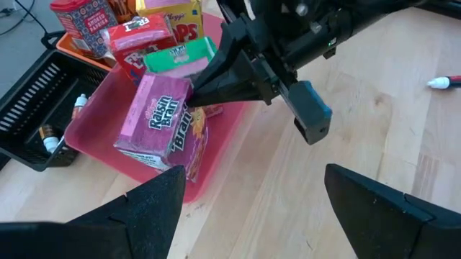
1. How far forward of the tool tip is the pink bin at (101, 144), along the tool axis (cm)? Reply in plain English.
The pink bin at (101, 144) is 21.4 centimeters ahead.
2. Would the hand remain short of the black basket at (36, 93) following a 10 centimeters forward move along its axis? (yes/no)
yes
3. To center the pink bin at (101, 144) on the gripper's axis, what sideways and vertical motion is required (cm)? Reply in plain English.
The in-plane displacement from the gripper axis to the pink bin at (101, 144) amounts to 20.2 centimeters to the left and 7.7 centimeters down.
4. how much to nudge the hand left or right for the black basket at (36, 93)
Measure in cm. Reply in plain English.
Roughly 29.8 centimeters to the left for the black basket at (36, 93).
